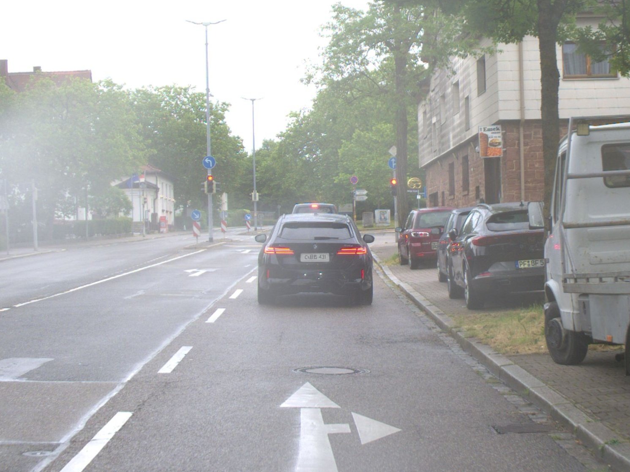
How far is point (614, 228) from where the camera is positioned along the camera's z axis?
12.3 meters

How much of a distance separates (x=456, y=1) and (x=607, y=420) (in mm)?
9592

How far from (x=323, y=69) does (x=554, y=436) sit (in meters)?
33.8

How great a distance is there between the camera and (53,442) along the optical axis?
952 centimetres

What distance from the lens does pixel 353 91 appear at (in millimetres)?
43614

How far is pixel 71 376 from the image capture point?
1314 centimetres

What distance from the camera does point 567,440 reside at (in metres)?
9.69

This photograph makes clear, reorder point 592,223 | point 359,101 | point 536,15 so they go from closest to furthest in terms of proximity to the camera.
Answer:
point 592,223 < point 536,15 < point 359,101

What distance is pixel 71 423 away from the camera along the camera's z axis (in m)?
10.2

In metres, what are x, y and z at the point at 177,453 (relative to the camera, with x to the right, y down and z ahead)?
(-0.86, 1.35, 9.07)

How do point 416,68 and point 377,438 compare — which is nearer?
point 377,438

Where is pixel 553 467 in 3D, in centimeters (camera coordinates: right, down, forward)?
(143, 138, 869)

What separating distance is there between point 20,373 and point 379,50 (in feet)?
93.0

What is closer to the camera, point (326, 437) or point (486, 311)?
point (326, 437)

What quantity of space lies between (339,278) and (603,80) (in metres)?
19.5

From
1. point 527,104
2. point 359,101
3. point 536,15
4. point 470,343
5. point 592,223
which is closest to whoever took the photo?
point 592,223

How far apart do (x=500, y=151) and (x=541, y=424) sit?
30228mm

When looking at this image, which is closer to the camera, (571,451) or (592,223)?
(571,451)

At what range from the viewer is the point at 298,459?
29.4 ft

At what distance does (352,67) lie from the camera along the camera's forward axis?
4152 cm

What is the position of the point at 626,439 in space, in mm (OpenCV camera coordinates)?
(2005, 1303, 9305)

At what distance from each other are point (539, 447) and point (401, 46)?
3586 cm

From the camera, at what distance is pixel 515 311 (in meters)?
19.8
